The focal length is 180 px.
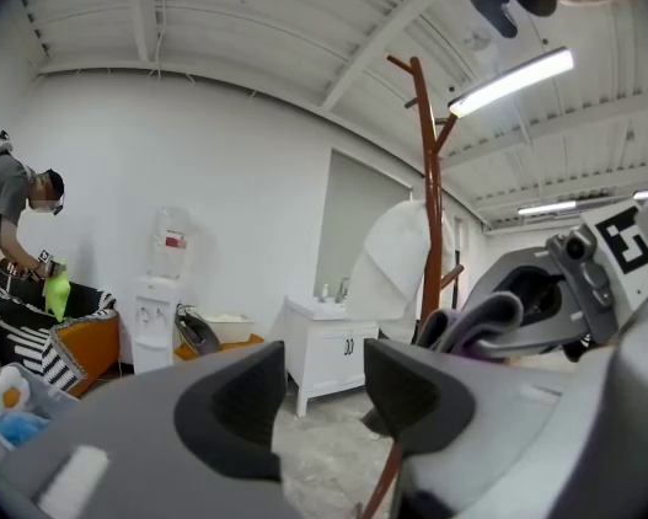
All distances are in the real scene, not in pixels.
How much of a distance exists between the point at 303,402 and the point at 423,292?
1.269 metres

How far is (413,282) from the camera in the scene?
30.0cm

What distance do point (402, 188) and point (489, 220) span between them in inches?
119.37

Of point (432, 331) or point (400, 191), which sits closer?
point (432, 331)

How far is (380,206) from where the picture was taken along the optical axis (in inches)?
84.47

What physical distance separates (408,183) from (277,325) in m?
2.467

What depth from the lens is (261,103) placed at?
4.701ft

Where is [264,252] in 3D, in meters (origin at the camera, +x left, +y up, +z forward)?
(0.478, 0.053, 1.463)

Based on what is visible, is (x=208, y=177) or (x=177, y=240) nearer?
(x=177, y=240)

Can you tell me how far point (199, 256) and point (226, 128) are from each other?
1129 mm

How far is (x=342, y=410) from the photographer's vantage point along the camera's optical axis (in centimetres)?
119.6

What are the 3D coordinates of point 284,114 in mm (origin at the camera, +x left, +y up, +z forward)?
(401, 1449, 1547)

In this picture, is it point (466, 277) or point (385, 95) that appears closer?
point (385, 95)

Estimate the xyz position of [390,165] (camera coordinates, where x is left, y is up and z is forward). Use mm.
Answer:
(-888, 1259, 2228)

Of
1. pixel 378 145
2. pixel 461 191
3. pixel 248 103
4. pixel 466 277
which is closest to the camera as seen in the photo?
pixel 248 103

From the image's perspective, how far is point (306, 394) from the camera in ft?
3.690

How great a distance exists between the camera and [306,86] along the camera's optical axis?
4.688ft

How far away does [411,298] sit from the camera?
0.982 feet

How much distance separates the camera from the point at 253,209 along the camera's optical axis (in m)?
1.426

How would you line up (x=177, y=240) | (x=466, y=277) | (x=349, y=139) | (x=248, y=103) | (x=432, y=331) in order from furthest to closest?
(x=466, y=277) → (x=349, y=139) → (x=248, y=103) → (x=177, y=240) → (x=432, y=331)

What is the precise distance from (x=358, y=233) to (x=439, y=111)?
1.617 m

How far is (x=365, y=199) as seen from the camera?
2.028 m

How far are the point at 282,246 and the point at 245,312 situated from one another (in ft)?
2.023
